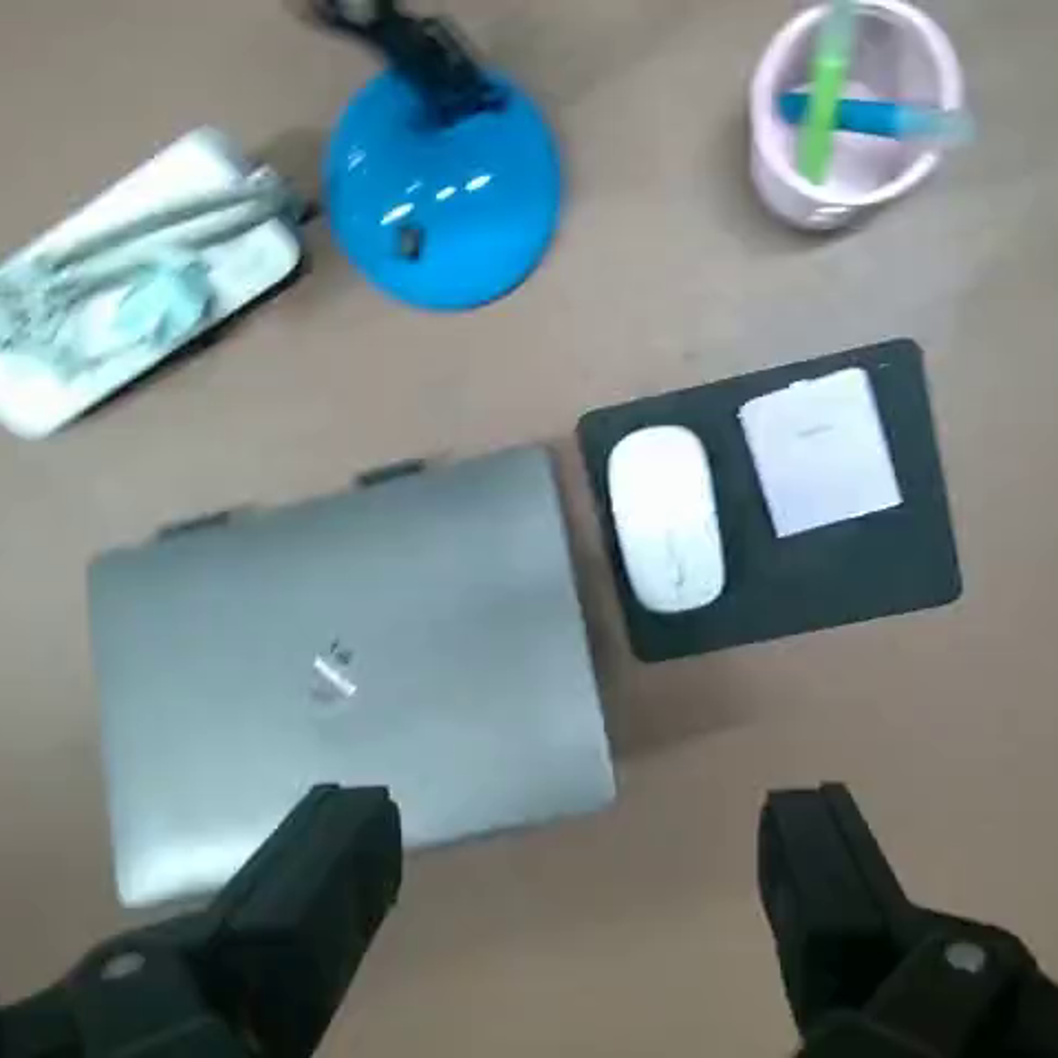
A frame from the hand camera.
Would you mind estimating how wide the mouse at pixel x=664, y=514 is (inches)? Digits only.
2.3
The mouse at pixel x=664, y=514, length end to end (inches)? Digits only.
4.4
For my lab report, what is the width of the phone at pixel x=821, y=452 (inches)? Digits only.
3.0
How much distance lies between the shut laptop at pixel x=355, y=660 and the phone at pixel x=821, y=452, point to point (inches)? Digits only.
11.7
